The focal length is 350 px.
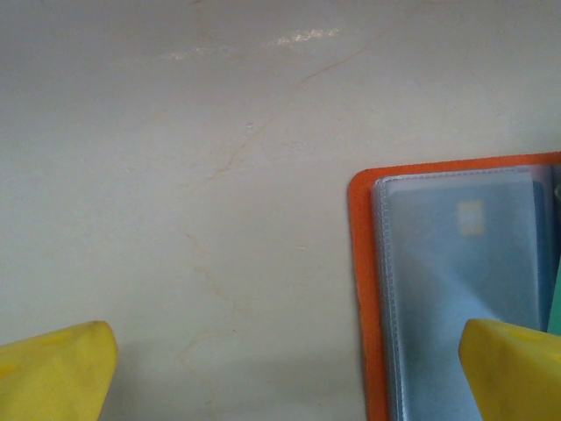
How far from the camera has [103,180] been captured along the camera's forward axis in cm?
11.3

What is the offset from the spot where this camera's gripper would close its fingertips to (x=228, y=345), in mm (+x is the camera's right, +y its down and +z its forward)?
(-19, 10, 21)

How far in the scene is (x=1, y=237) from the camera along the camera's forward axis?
111mm

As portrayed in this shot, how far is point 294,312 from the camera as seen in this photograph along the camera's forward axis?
116mm

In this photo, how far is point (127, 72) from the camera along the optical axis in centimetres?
11.4

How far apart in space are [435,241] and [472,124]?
0.044m

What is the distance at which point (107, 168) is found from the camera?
0.371 feet

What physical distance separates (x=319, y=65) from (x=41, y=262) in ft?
0.373

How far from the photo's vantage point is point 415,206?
0.118 m

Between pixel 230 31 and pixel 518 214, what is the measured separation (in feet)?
0.382

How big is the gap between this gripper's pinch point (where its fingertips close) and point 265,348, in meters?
0.026

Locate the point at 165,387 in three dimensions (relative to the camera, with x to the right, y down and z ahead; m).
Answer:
(-0.038, 0.059, 0.113)

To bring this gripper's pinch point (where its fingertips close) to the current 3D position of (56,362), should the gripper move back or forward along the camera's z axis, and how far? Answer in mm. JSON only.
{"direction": "back", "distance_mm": 20}

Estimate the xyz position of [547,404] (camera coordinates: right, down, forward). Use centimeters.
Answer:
(5.0, 3.6, 6.4)

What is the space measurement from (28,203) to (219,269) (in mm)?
66

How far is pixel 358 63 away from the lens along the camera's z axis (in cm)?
12.0

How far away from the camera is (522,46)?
4.87 inches

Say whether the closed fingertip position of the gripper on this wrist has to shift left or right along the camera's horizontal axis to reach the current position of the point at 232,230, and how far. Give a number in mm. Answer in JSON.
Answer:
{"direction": "left", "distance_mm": 18}

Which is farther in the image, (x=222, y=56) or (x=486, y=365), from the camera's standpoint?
(x=222, y=56)

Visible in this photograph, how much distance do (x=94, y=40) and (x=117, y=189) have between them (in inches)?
1.98

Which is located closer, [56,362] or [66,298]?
[56,362]

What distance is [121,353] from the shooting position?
112mm

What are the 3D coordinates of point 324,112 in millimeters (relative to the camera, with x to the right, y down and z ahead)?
(15, -33, 118)

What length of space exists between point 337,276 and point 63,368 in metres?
0.080
